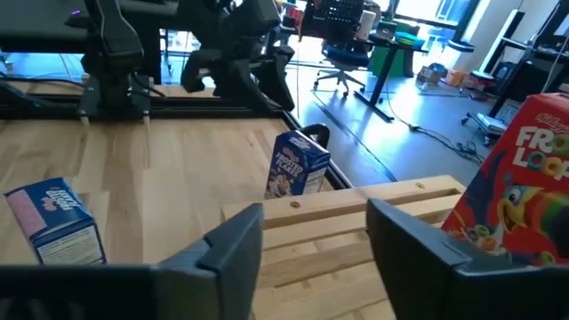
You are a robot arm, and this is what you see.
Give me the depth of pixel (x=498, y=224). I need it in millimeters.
186 millimeters
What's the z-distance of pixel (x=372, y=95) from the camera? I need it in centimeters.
348.7 centimeters
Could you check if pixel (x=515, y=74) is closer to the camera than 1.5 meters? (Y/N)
N
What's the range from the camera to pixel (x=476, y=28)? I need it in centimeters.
455.1 centimeters
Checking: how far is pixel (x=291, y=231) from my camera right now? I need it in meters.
0.207 meters
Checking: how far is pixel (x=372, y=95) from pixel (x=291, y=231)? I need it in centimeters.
353.1 centimeters
